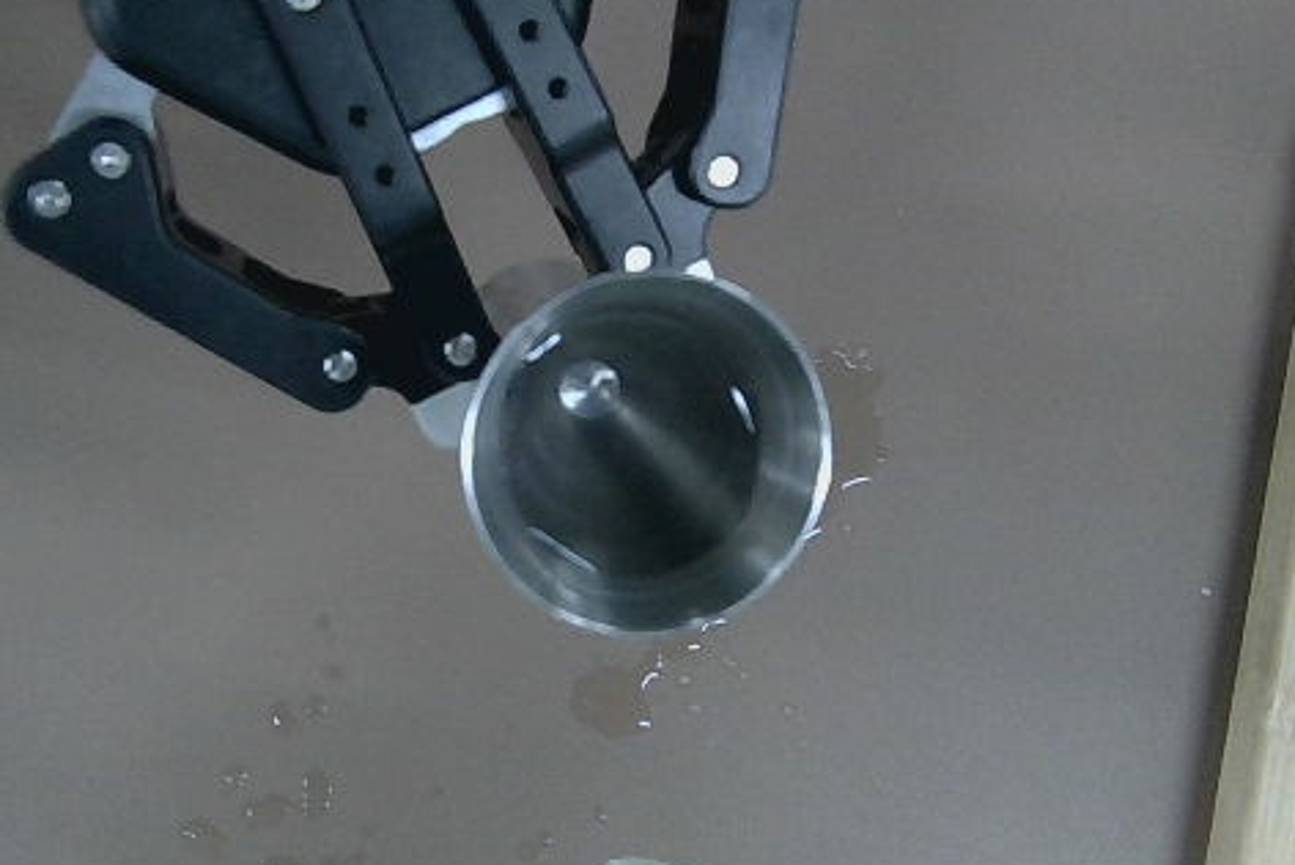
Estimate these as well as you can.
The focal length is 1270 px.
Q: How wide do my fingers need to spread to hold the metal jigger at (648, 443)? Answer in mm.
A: 49 mm
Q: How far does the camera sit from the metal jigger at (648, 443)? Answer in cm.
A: 18.6 cm
